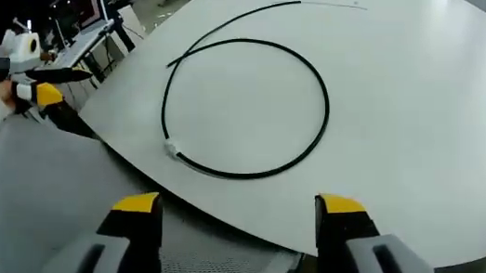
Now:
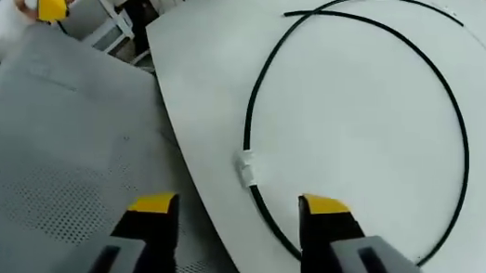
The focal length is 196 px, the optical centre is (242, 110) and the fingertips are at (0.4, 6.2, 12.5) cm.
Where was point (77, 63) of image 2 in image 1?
[49, 138]
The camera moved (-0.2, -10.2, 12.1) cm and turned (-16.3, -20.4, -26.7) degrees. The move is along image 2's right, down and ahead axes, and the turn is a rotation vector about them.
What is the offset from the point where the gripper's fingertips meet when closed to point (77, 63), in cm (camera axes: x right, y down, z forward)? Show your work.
Match in image 1: (49, 138)
Lens distortion: too large to triangulate
Estimated depth: about 18.6 cm
Right of the camera: about -21.9 cm
Down from the camera: about -6.3 cm
From the fingertips = (right, down, depth) - fingertips = (-21.9, -6.3, 18.6) - (0.4, 6.2, 12.5) = (-22.3, -12.5, 6.1) cm
Between the fingers? no
